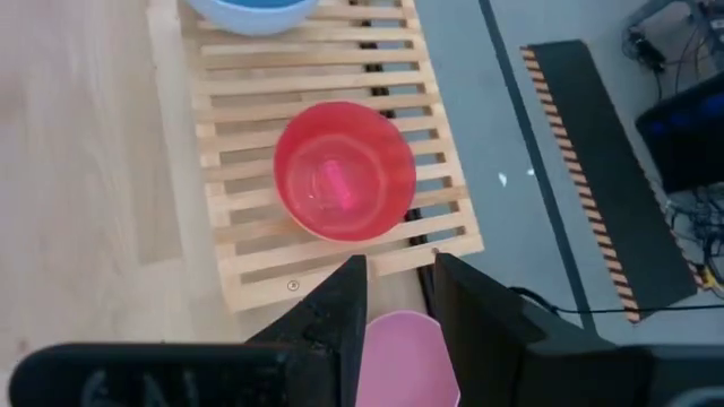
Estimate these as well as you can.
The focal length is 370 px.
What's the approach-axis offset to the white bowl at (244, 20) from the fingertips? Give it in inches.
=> about 9 inches
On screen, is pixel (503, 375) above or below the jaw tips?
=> below
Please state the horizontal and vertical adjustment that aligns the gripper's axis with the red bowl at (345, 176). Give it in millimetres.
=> 28 millimetres left / 40 millimetres down
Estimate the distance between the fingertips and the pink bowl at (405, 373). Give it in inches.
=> about 17 inches
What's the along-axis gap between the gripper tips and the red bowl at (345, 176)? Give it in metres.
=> about 0.23 metres
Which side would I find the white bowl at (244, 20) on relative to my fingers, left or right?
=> left
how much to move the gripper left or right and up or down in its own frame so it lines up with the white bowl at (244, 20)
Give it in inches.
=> 4 inches left / 4 inches up
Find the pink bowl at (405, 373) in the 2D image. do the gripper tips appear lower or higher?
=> higher
